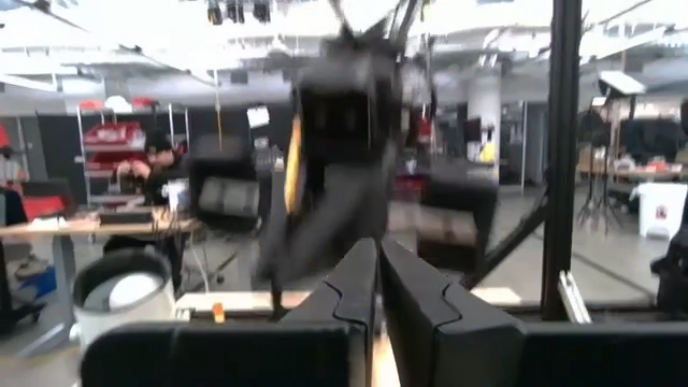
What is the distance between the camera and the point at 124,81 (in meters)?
4.438

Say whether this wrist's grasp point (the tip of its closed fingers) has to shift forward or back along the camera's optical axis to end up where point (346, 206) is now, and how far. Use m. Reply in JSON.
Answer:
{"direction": "forward", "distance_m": 0.066}

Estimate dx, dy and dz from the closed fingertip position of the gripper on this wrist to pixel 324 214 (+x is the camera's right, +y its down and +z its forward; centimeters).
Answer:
(-2.1, -1.0, 5.9)

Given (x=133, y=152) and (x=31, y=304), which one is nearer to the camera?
(x=31, y=304)

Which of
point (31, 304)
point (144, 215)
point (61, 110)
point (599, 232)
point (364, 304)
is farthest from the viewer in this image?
point (61, 110)

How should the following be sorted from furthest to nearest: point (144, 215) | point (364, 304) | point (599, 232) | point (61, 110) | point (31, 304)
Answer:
1. point (61, 110)
2. point (599, 232)
3. point (31, 304)
4. point (144, 215)
5. point (364, 304)

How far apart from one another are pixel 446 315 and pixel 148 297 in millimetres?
439

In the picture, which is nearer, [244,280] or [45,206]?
[45,206]

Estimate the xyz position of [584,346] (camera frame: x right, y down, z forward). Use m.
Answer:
(0.024, 0.015, 0.035)

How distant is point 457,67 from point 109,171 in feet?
14.922

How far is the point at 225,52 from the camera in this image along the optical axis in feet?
14.486

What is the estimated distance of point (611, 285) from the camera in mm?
2718

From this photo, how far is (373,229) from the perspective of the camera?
0.190 m

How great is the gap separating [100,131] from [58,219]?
9.073 feet

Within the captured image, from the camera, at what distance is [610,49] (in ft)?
13.465

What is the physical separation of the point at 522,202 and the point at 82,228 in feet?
14.478

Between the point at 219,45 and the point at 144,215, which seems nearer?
the point at 144,215

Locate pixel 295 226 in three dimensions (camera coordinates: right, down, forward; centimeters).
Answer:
(-2.4, 1.4, 16.2)

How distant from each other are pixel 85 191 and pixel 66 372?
314.3cm

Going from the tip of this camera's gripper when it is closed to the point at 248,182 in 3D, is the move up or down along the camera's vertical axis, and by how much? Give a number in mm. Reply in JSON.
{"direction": "up", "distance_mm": 28}

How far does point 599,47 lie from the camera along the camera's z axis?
161.76 inches

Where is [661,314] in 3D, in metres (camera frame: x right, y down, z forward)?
(0.562, 0.211, 0.615)

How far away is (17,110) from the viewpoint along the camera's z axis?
4232 millimetres

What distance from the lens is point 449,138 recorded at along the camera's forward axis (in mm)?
4348

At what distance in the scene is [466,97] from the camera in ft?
14.293

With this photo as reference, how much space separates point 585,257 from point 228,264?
10.908 feet

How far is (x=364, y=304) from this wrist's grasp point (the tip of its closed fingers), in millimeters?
44
